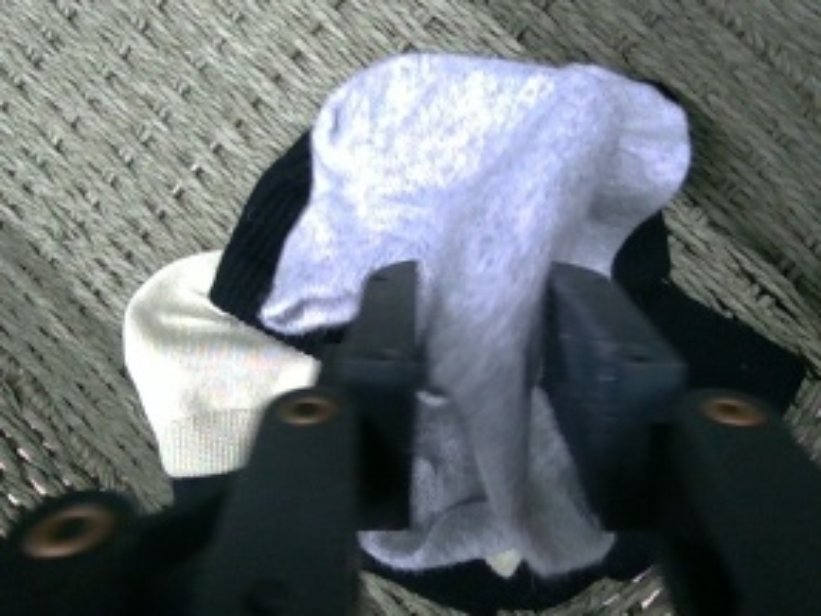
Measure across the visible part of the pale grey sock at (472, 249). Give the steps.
Real size ~ 9.9 cm
Opposite edges: (409, 566), (509, 65)
Apparent size = sqrt((509 - 409)**2 + (566 - 65)**2) = 511 px
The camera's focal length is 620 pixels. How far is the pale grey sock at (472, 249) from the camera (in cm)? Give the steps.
Distance = focal length * real size / apparent size = 620 * 9.9 / 511 = 12.0 cm
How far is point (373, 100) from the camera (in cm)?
13.8
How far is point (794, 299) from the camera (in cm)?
17.6
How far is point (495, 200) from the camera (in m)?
0.11
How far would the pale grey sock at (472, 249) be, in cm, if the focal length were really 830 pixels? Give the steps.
Distance = focal length * real size / apparent size = 830 * 9.9 / 511 = 16.1 cm
